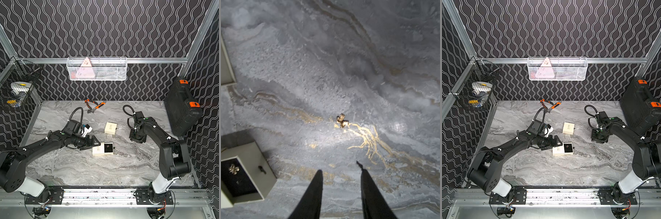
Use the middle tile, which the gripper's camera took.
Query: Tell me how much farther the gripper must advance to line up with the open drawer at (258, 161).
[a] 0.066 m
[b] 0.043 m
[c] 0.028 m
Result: [a] 0.066 m
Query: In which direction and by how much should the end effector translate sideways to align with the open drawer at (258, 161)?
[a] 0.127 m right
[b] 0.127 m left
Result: [b] 0.127 m left
